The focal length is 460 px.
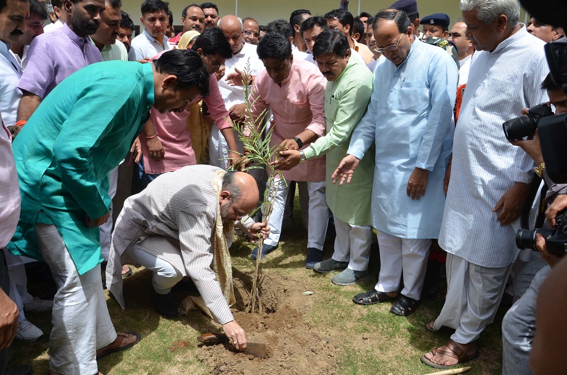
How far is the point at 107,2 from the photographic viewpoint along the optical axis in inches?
151

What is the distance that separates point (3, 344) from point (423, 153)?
274 centimetres

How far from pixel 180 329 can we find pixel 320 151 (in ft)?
5.80

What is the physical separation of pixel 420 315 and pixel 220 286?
1576 millimetres

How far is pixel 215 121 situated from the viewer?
460 centimetres

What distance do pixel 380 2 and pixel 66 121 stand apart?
43.5 feet

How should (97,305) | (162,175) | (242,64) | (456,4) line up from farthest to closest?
1. (456,4)
2. (242,64)
3. (162,175)
4. (97,305)

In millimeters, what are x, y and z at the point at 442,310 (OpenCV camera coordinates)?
(1097, 847, 3190)

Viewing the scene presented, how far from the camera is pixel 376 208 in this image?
12.3 ft

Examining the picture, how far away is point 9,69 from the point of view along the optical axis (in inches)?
134

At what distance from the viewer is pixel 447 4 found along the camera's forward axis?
13.9 m

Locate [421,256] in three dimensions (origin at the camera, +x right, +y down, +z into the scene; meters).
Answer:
(1.06, 0.53, 3.57)

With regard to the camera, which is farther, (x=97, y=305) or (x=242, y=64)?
(x=242, y=64)

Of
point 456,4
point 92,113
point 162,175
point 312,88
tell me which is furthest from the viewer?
point 456,4

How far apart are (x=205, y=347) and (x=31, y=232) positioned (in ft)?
4.43

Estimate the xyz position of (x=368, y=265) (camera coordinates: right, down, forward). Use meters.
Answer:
(0.78, 0.72, 4.28)

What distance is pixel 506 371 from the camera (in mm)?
2495

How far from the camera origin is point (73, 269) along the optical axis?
2.60 metres

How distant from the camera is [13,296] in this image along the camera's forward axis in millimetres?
2974

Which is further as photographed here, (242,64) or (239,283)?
(242,64)

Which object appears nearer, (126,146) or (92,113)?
(92,113)

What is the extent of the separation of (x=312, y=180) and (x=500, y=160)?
2.00 metres

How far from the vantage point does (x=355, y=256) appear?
4.13 meters
